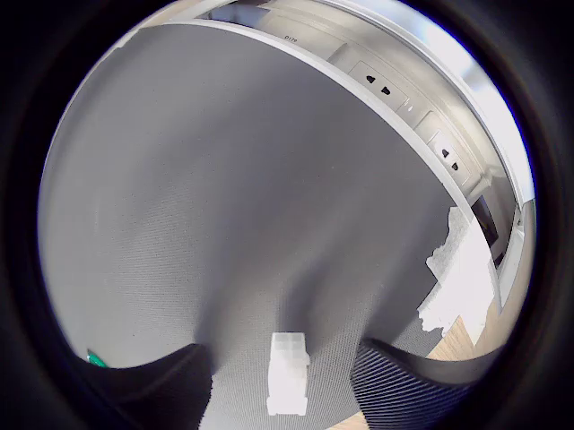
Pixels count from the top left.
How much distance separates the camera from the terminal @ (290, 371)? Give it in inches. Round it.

2 inches

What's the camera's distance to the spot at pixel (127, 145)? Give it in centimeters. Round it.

8 centimeters

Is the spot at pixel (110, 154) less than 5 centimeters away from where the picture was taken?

nope

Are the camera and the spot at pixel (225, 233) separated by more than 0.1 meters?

nope

